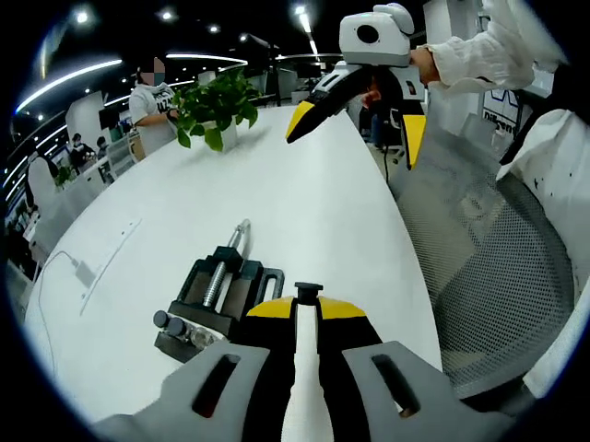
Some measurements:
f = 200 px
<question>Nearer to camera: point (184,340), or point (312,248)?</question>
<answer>point (184,340)</answer>
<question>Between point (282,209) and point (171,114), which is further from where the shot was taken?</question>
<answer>point (171,114)</answer>
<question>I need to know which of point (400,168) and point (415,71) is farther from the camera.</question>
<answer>point (400,168)</answer>
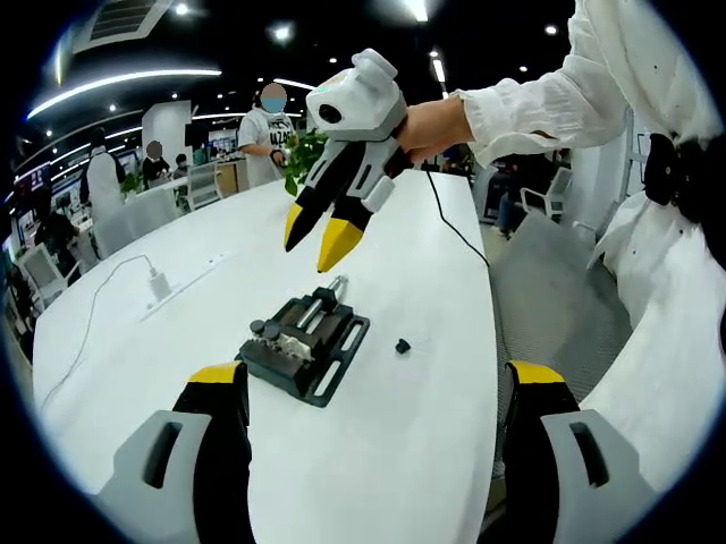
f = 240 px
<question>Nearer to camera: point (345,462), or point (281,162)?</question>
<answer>point (345,462)</answer>
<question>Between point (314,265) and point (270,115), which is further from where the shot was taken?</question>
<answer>point (270,115)</answer>
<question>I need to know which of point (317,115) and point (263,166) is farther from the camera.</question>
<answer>point (263,166)</answer>
